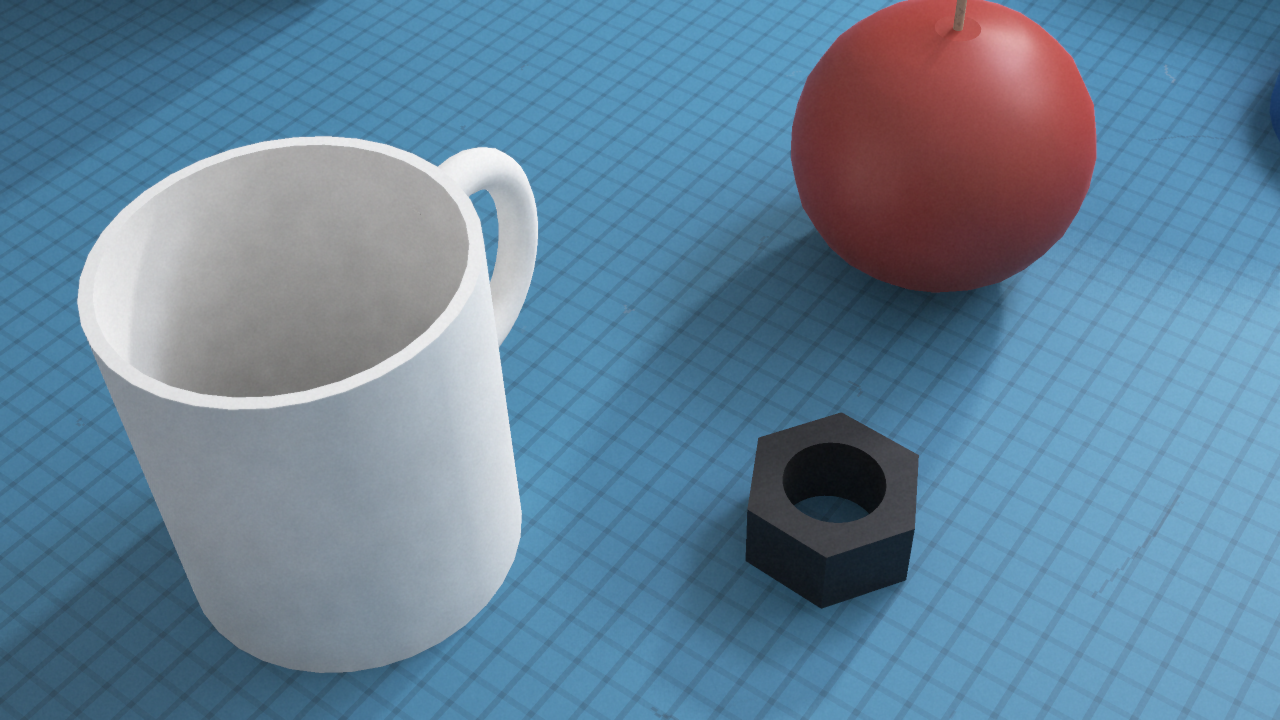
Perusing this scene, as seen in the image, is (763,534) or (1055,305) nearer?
(763,534)

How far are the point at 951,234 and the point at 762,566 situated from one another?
98mm

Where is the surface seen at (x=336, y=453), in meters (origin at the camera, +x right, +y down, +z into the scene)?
(-0.059, 0.018, 0.289)

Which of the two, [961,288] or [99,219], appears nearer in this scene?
[961,288]

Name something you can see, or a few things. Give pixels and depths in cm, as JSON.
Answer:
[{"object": "mug", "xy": [354, 465], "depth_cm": 29.4}]

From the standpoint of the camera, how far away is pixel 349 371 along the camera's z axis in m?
0.384

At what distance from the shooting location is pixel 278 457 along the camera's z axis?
287 millimetres

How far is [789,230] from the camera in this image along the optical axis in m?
0.443

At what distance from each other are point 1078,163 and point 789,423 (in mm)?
100

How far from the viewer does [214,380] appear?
36.2cm

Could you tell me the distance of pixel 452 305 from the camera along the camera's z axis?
29.4 cm

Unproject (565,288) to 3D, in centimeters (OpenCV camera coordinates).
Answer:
(-2.1, -2.1, 42.9)

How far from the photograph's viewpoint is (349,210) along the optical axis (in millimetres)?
345

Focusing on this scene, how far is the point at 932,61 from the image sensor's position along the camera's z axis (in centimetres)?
37.5

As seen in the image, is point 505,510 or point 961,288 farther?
point 961,288

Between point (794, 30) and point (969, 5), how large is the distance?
0.130 meters

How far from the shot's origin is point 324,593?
0.319 metres

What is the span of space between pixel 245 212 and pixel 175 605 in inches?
3.78
